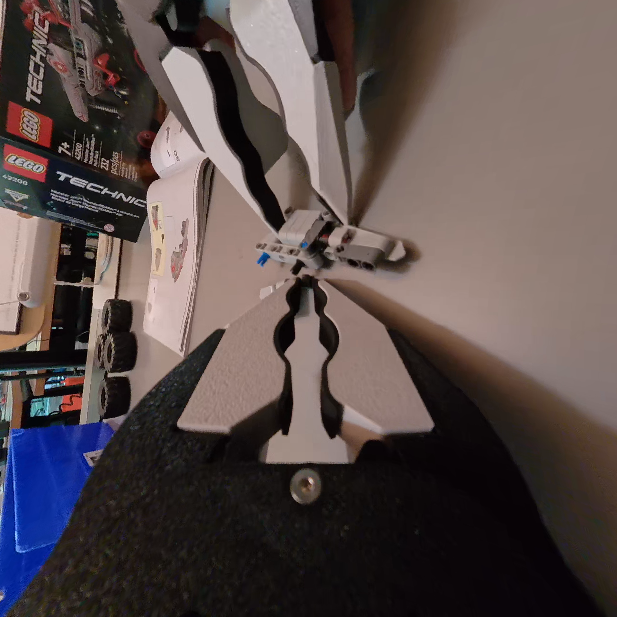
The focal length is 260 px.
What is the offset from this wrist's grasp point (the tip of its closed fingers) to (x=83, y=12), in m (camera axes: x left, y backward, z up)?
(0.244, -0.129, 0.307)

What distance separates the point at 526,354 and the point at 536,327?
10 mm

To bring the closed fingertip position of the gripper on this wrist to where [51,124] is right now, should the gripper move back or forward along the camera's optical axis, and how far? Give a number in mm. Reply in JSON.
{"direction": "forward", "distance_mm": 116}

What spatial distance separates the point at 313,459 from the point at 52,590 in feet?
0.404

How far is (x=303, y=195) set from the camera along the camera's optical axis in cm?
16.9

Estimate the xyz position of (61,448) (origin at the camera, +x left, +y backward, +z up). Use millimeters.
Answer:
(306, -321, -173)

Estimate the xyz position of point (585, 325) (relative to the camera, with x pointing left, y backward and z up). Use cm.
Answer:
(-8.9, -8.3, -0.5)

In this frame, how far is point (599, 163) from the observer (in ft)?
0.273

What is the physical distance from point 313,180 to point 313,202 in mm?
41

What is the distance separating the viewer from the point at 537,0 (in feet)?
0.317

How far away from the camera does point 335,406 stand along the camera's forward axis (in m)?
0.071

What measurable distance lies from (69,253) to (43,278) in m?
1.532

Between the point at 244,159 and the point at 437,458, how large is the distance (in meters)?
0.153

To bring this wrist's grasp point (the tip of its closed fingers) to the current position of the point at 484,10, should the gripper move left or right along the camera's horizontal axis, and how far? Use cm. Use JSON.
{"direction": "right", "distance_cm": 7.3}

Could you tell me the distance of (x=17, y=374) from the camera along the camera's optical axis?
1231 millimetres

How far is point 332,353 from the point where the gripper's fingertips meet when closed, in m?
0.059

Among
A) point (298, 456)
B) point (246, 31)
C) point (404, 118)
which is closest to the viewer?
point (246, 31)

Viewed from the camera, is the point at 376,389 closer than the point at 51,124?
Yes

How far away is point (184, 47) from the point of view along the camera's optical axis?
11.6cm

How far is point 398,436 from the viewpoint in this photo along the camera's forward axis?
0.207ft

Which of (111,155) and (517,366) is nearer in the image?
(517,366)

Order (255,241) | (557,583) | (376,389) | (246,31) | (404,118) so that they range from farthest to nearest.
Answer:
(255,241) → (404,118) → (246,31) → (376,389) → (557,583)

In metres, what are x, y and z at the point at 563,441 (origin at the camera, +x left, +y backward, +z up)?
(-0.082, -0.084, -0.043)

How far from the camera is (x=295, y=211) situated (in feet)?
0.523

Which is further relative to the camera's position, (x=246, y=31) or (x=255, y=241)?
(x=255, y=241)

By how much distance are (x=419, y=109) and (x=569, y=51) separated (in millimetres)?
50

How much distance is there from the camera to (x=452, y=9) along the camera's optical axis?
0.116 m
